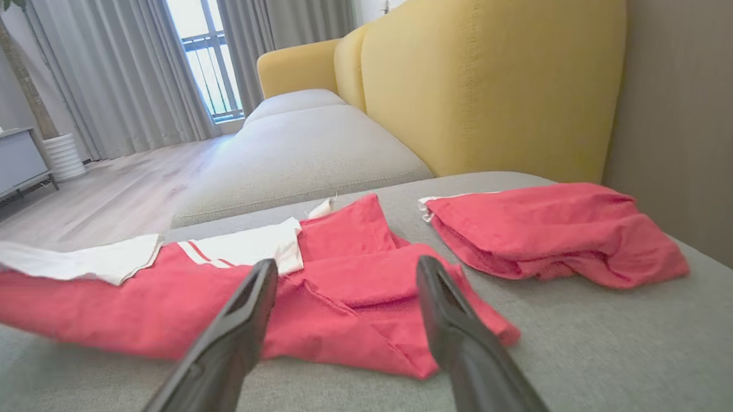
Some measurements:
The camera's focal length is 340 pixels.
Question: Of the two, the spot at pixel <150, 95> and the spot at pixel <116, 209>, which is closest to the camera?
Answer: Going with the spot at pixel <116, 209>.

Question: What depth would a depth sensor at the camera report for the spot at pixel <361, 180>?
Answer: I'd say 0.67m.

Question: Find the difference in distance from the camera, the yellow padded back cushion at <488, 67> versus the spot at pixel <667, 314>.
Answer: By about 0.36m.

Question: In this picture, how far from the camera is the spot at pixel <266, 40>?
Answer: Looks like 3.43m.

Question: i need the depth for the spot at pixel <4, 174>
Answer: Depth: 2.05m.

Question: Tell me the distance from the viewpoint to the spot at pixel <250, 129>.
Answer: About 1.28m.

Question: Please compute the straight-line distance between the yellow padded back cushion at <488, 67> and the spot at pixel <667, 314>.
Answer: Around 0.47m.

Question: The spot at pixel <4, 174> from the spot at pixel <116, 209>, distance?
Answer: My estimate is 1.02m.

